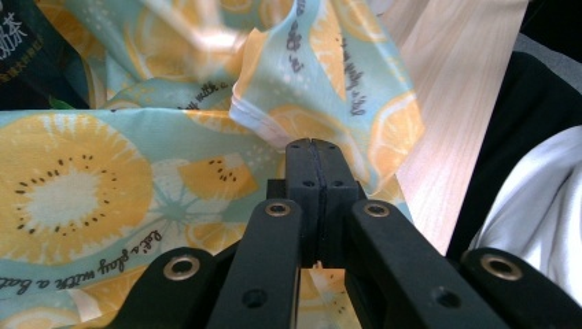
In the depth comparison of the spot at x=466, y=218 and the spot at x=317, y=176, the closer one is the spot at x=317, y=176.
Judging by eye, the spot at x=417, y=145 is 18.1 cm from the camera.
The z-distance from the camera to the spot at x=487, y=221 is 23.2 cm.
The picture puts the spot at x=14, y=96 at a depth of 9.4 cm.
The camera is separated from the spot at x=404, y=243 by 6.2 cm.
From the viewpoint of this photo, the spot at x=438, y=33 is 22.6 cm away.
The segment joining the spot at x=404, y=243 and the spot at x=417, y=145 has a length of 13.4 cm.
